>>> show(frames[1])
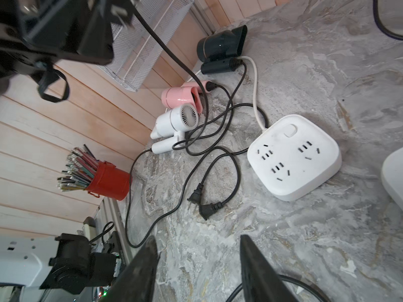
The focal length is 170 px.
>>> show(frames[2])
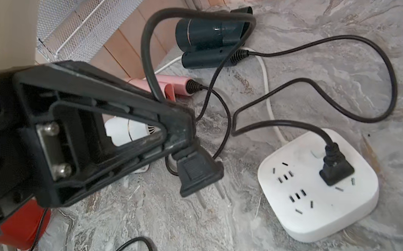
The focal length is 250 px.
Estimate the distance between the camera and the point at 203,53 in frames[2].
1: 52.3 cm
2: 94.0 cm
1: 52.3 cm
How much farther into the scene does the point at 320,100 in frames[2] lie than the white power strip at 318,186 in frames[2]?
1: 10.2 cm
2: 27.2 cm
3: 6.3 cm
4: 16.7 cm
1: 10.2 cm
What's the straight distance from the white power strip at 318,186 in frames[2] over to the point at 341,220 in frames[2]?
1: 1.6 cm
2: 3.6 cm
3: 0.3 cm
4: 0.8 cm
2: 3.6 cm
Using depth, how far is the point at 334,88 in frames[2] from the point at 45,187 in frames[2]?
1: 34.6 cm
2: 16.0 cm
1: 34.6 cm
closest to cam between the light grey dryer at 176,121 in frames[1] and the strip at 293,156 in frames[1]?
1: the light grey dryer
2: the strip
2: the strip
